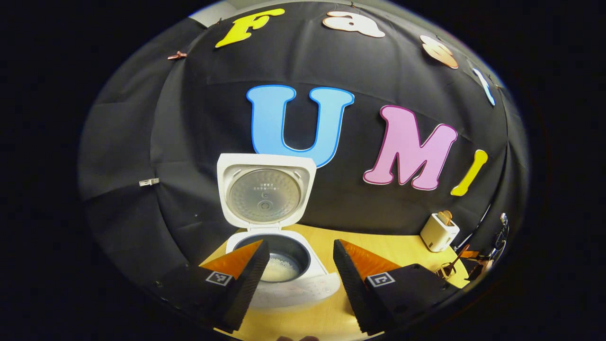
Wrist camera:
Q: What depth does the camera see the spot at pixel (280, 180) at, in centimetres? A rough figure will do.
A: 35 centimetres.
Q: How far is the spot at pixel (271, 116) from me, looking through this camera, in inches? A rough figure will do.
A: 16 inches.
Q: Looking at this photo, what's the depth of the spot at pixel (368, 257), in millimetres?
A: 99 millimetres.
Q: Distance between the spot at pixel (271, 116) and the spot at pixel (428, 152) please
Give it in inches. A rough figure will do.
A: 20 inches.
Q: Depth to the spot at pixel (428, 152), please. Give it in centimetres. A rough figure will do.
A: 37 centimetres.
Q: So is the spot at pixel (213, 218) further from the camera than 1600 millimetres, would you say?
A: No.
